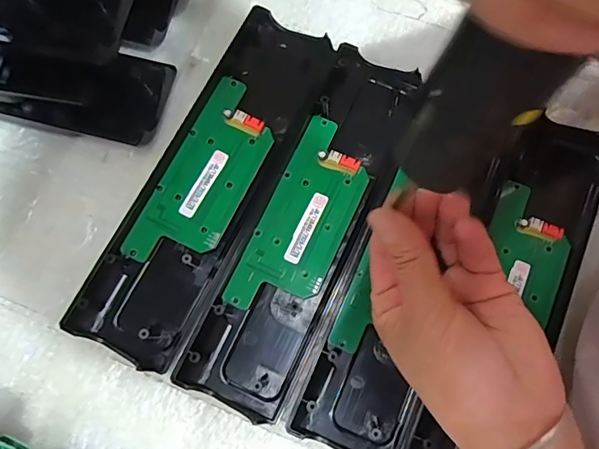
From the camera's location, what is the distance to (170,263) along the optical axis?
0.309m

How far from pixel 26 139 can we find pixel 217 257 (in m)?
0.160

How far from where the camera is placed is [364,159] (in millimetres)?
315

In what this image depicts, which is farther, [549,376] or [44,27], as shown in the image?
[44,27]

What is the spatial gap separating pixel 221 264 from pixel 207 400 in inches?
3.37

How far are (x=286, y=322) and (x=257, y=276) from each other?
3.5 cm

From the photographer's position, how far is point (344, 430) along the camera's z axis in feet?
0.916

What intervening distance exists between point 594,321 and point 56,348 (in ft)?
1.067

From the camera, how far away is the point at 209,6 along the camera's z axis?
354 mm

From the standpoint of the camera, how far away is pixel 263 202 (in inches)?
12.22

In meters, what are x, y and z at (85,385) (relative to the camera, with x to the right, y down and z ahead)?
(-0.134, 0.101, 0.301)

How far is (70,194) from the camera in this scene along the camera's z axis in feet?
1.082

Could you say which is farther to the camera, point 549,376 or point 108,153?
point 108,153

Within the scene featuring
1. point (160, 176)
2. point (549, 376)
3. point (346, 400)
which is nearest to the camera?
point (549, 376)

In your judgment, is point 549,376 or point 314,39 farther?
point 314,39

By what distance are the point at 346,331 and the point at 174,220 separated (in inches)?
5.23

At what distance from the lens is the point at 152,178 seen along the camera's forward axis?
0.318m

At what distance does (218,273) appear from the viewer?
308 mm

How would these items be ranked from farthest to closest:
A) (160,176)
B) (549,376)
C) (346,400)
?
(160,176) → (346,400) → (549,376)

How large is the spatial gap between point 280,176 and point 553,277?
19.1 centimetres

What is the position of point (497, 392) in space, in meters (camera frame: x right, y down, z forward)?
(0.083, 0.071, 0.186)

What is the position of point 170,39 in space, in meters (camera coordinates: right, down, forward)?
(-0.094, -0.138, 0.350)

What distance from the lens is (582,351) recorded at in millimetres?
240
